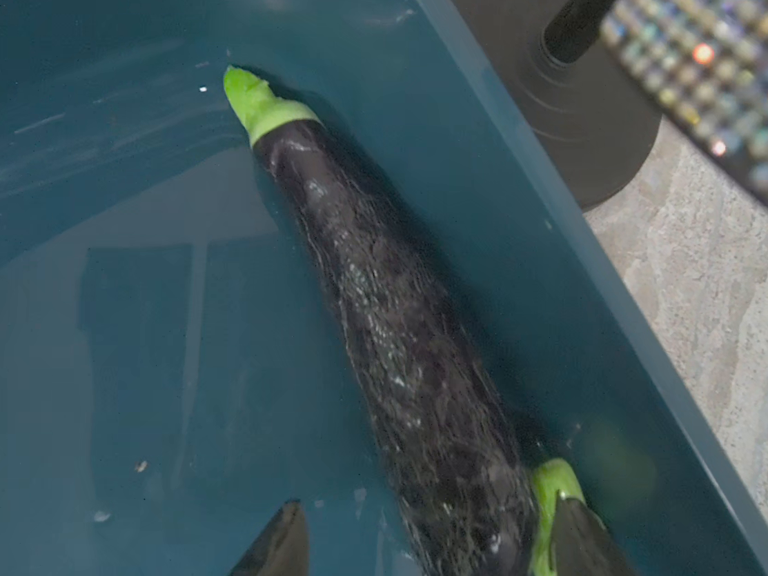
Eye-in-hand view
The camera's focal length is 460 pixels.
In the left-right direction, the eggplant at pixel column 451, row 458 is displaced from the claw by 5 mm to the right.
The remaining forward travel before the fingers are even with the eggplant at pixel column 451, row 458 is 17 mm.
